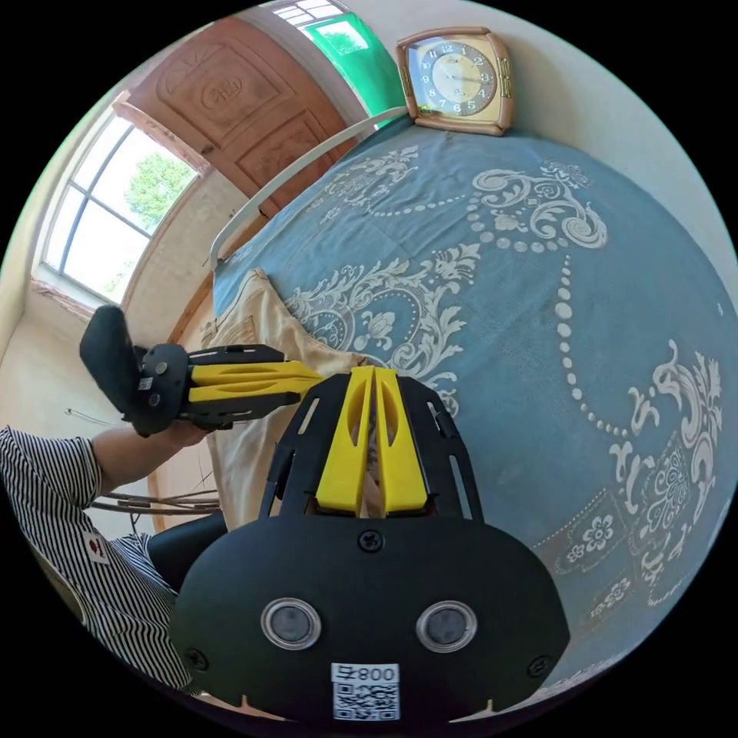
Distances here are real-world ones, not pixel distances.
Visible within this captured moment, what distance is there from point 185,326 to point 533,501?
497.8 centimetres

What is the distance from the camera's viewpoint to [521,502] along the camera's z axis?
188 mm

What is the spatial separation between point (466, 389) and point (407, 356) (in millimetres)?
93

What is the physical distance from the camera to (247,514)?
1.014ft

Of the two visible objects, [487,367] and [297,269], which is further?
[297,269]

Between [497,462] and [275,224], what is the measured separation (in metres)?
0.955

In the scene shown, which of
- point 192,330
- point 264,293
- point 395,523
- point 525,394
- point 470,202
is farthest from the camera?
point 192,330

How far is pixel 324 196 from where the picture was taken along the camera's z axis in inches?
22.56

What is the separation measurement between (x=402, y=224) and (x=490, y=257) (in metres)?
0.203

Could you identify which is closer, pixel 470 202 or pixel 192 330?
pixel 470 202

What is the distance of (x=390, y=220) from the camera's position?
0.399 meters

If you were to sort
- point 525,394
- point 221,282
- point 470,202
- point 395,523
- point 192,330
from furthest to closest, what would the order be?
1. point 192,330
2. point 221,282
3. point 470,202
4. point 525,394
5. point 395,523

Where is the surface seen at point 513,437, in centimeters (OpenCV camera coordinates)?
(16.6, 6.9, 21.5)

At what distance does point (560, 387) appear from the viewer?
20.1 cm

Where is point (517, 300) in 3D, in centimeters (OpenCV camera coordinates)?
(20.4, -10.8, 24.9)

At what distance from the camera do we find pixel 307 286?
1.473 ft

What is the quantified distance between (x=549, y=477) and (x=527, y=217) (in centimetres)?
41.9

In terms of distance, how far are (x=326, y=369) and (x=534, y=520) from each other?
1.101ft

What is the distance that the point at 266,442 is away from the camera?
32.5 cm

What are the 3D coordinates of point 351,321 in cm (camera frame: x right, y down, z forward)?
(-3.3, -9.7, 36.4)

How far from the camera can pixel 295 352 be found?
0.352m

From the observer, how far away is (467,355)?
0.871ft

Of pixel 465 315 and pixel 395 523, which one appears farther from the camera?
pixel 465 315
